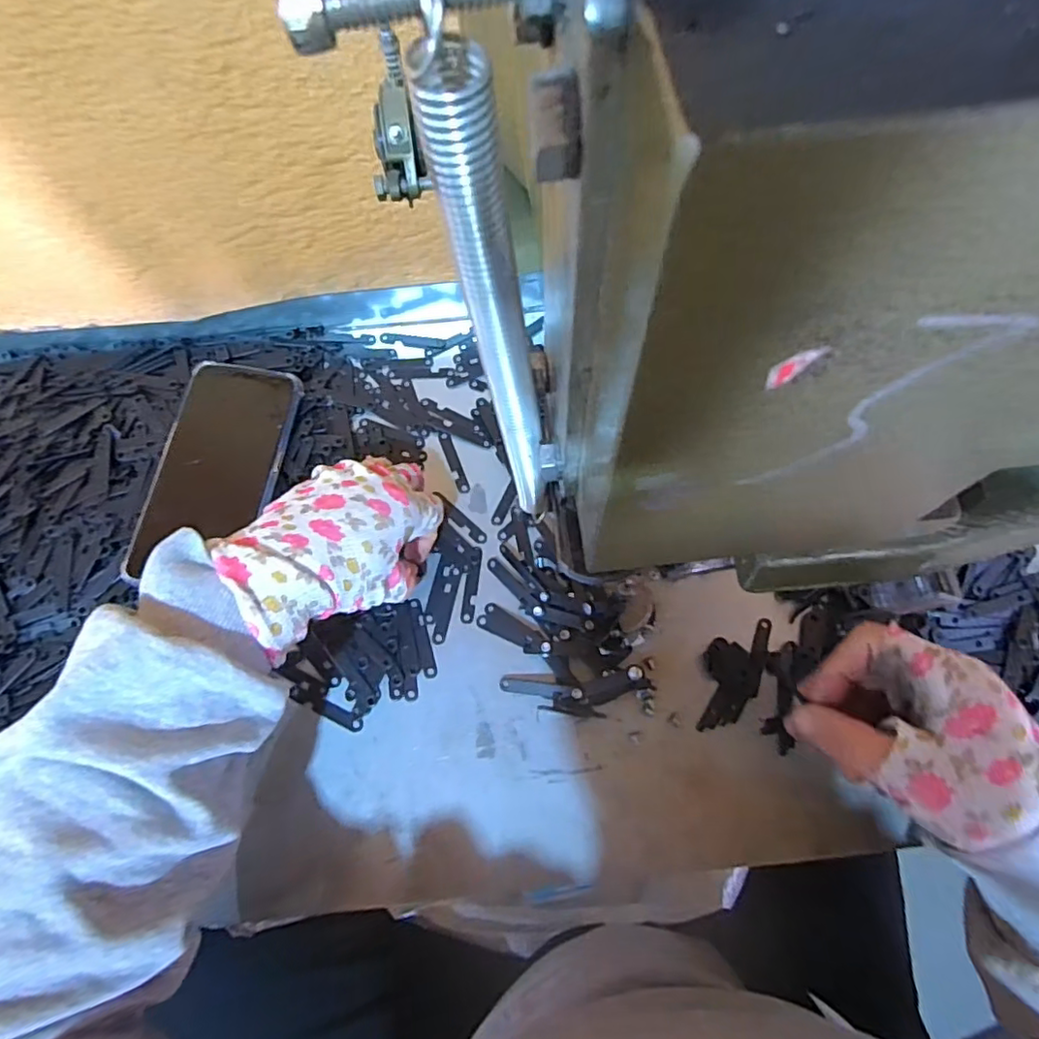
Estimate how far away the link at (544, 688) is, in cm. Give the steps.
Edge pixels: (499, 683), (580, 695)
Actual size ≈ 5.0 cm
Size in pixels = √((580 − 499)² + (695 − 683)²) = 82 px
Focal length ≈ 600 px
Depth = focal length × actual size ÷ size in pixels = 600 × 5.0 ÷ 82 = 36.6 cm
